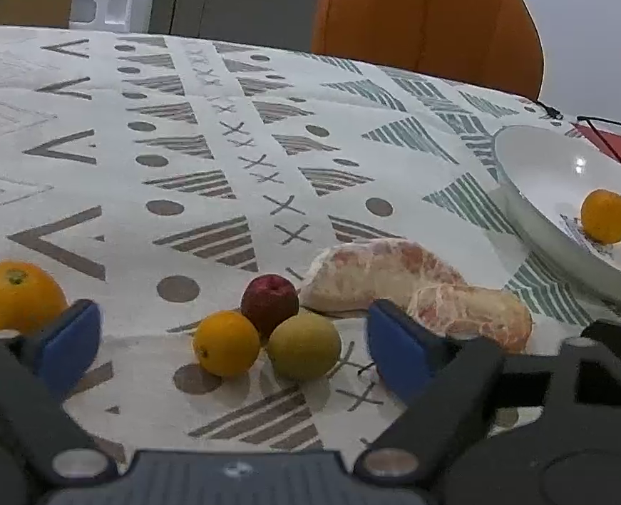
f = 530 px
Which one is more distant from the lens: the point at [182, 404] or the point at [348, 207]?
The point at [348, 207]
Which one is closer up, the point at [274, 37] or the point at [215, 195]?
The point at [215, 195]
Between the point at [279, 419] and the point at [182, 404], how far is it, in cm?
3.6 centimetres
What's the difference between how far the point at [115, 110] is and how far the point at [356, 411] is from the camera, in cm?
12.0 centimetres
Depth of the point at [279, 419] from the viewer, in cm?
19.1 centimetres
